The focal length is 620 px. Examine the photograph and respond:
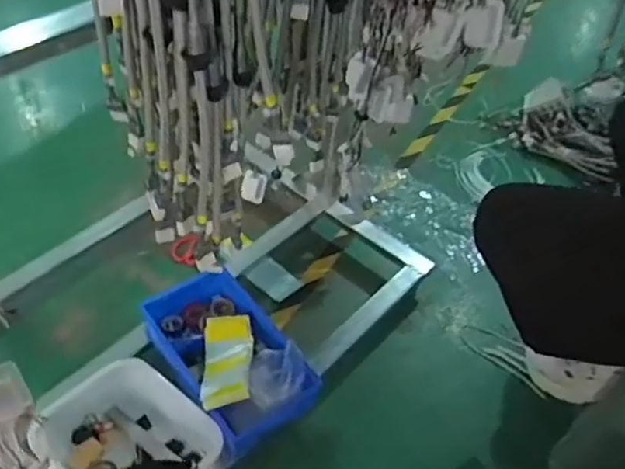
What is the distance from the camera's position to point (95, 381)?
1.20m

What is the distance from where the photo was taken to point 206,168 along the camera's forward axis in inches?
27.13

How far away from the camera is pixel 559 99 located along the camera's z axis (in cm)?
207.3

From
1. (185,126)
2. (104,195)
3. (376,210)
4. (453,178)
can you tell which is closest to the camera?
(185,126)

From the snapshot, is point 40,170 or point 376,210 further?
point 40,170

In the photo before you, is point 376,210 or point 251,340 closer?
point 251,340

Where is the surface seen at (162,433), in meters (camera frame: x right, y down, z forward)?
(-0.285, 0.378, 1.159)

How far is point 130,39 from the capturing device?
0.65 meters

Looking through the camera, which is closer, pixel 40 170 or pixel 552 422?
pixel 552 422

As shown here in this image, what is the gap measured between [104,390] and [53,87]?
1.45 metres

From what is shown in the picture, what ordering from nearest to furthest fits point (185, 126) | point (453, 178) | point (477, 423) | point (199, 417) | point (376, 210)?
point (185, 126) < point (199, 417) < point (477, 423) < point (376, 210) < point (453, 178)

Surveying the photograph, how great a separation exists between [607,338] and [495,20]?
1.901 feet

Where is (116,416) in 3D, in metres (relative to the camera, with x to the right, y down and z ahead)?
(-0.379, 0.353, 1.177)

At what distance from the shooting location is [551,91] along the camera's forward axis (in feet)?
6.77

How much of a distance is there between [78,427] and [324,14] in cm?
86.9

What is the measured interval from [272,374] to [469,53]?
2.266 ft

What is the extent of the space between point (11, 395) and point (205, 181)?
386mm

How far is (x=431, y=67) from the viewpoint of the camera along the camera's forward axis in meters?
1.19

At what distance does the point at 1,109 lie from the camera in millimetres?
2335

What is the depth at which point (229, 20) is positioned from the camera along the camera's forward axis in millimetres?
602

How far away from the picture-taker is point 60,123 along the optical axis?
2.32 meters

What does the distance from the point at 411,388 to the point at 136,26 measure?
1176 millimetres

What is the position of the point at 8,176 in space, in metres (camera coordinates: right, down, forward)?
(-1.260, -0.240, 2.505)
